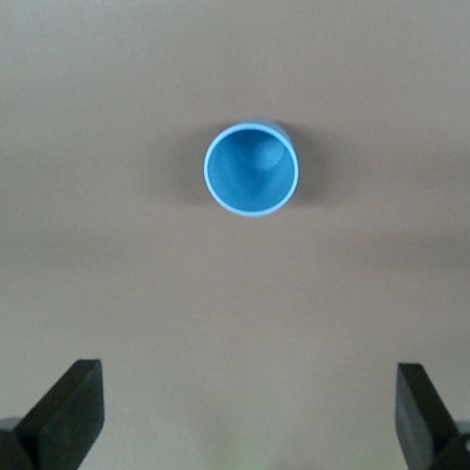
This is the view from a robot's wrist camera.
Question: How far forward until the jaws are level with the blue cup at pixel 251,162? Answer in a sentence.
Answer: The along-axis distance from the fingertips to the blue cup at pixel 251,162 works out to 366 millimeters.

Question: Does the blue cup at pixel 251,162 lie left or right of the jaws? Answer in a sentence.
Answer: For alignment with the blue cup at pixel 251,162, the direction of travel is left.

